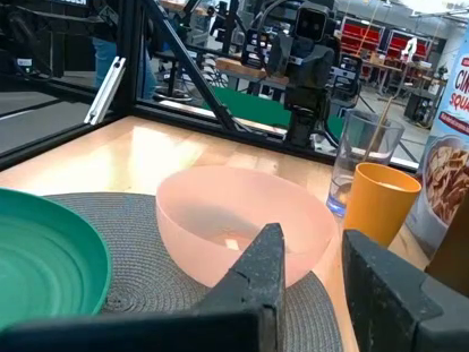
Sideways direction for the green plate seen at (x=19, y=260) to reach alignment with the gripper, in image terms: right.
The bowl seen at (x=218, y=200) is, relative to the gripper in this image, on the left.
The vertical direction in the picture that takes the green plate seen at (x=19, y=260) to the bowl seen at (x=218, y=200) is up.
